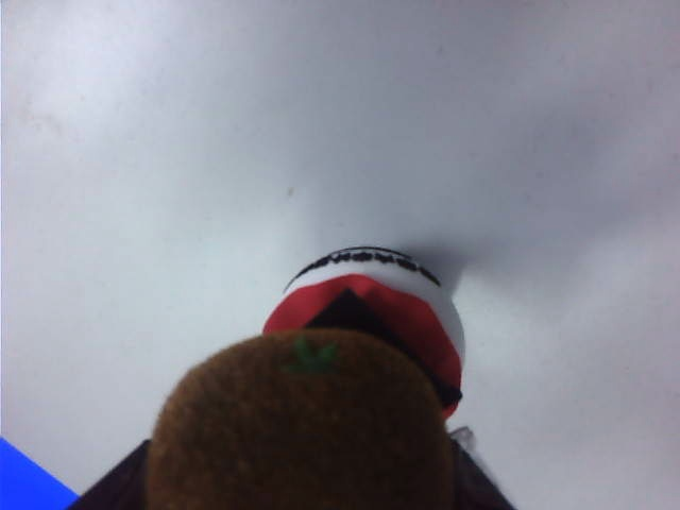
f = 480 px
what depth is the spot at pixel column 411, row 470 at
Report lengths in cm. Return JSON.
Answer:
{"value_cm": 7.0}
Could you figure out which of the spot at pixel column 111, row 443 and the spot at pixel column 383, row 486 is farther away? Return JSON.
Answer:
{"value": "spot at pixel column 111, row 443"}
Need the closer of the spot at pixel column 196, row 80 and the spot at pixel column 306, row 338 to the camera. Return JSON.
Answer:
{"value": "spot at pixel column 306, row 338"}
How far is the spot at pixel column 355, row 307 from where the picture was taken, in cm? Return JSON.
Answer:
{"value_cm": 10.8}
How far are the spot at pixel column 355, row 307 and the spot at pixel column 111, row 443 from each other, in cm? Return JSON.
Answer:
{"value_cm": 17.1}
What's the depth of the spot at pixel column 204, row 52 in this frame, in cm? Return JSON.
Answer:
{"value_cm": 15.1}
The spot at pixel column 411, row 470 from the spot at pixel column 204, row 52, distance, in cm? Return JSON.
Answer:
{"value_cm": 13.5}
